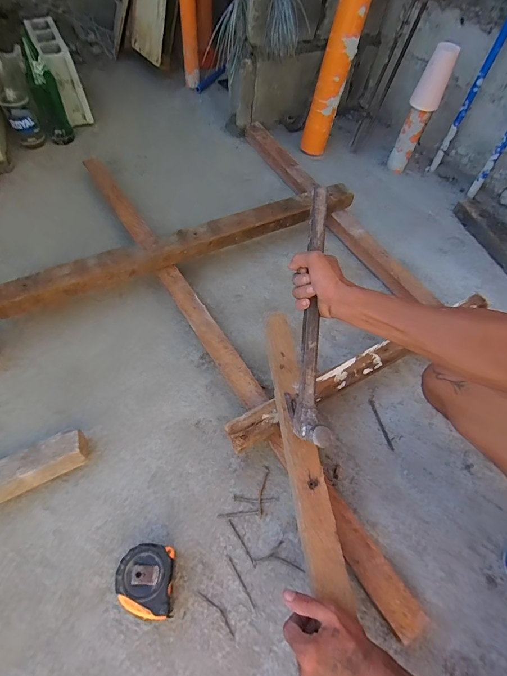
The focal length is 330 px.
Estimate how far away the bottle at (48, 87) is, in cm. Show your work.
Edges: (22, 27), (63, 144)
Actual size ≈ 37.5 cm
Apparent size = √((63 − 22)² + (144 − 27)²) = 124 px
Distance from the camera = focal length × actual size / apparent size = 330 × 37.5 / 124 = 99.8 cm
